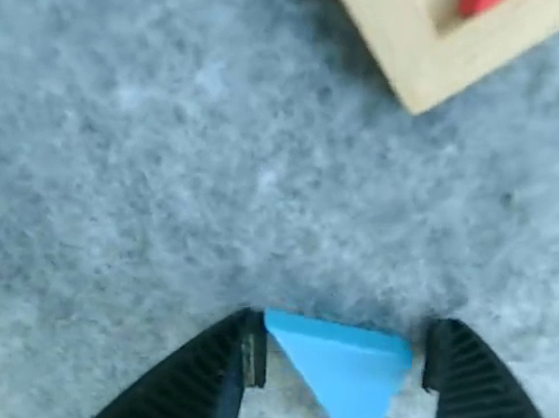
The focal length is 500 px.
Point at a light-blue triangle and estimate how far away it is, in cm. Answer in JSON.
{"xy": [355, 368], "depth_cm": 10.9}
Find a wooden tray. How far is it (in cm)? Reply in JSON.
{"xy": [432, 52], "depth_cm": 8.2}
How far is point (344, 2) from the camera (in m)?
0.087
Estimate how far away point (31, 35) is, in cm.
9.1
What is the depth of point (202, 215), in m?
0.105
